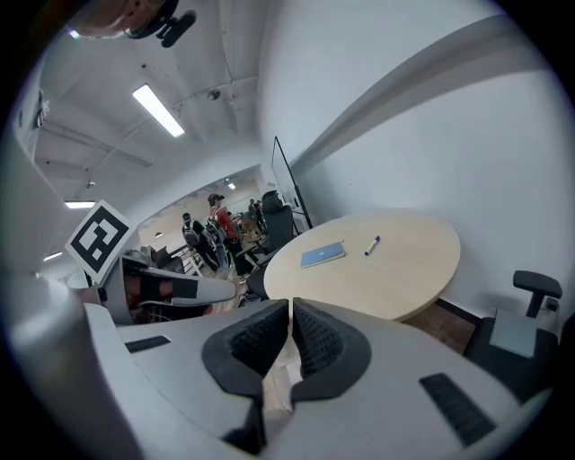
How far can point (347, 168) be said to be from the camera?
1.240m

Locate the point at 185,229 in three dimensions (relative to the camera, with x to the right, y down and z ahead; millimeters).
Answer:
(-2677, -29, 3003)

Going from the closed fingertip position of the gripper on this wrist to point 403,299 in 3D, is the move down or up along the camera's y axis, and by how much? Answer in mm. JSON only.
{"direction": "down", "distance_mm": 135}

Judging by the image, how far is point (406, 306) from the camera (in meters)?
0.259

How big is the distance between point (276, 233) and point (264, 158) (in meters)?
2.887

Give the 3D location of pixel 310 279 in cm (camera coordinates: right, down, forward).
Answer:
(9.0, 21.1, 55.7)

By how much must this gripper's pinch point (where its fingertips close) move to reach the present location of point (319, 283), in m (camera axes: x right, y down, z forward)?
(0.126, 0.156, 0.404)

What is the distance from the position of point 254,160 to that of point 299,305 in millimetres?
3966

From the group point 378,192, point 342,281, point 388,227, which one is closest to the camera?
point 342,281

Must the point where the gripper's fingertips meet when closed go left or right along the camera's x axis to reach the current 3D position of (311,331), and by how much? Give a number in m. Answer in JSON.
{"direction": "right", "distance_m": 0.022}

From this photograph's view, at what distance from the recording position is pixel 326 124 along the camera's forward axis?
98.4 cm

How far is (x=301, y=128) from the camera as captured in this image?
1.355m

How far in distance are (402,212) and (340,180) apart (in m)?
0.805

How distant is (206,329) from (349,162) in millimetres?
1462

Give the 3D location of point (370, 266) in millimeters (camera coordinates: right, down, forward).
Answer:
(314, 138, 472)

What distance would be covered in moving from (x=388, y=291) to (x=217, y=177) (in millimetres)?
3885

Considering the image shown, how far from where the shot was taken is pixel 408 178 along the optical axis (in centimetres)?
70.8

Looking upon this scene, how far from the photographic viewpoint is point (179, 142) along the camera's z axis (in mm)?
2637

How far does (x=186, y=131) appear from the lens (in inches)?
92.50

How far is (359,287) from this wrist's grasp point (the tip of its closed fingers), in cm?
40.6

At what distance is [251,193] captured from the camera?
4.989 m

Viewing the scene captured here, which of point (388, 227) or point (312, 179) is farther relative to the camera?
point (312, 179)

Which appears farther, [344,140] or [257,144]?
[257,144]

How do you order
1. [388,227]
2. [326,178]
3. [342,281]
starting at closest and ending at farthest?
[342,281] → [388,227] → [326,178]

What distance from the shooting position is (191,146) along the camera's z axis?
111.44 inches

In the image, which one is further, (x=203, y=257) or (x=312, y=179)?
(x=203, y=257)

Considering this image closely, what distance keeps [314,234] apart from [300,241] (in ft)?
0.404
